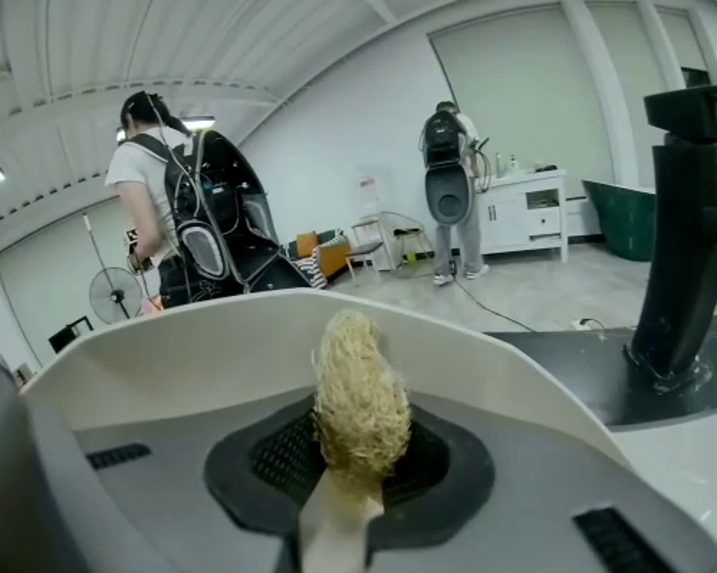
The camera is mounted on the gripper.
Of the spot at pixel <362, 241> and the spot at pixel <535, 185>, the camera is farther from the spot at pixel <362, 241>.
Relative to the camera, the spot at pixel <444, 96> sits at a depth of 1.68 m.
Of the two, the spot at pixel <269, 92> and the spot at pixel <502, 109>, the one nearest the camera is the spot at pixel <502, 109>.
In camera coordinates, the spot at pixel <361, 144> has a depth of 2.33 m.
In this image, the depth of the spot at pixel <453, 230> is roughly 2.27 m.
From the spot at pixel <502, 109> to the spot at pixel <361, 144> it is 1.59 m.
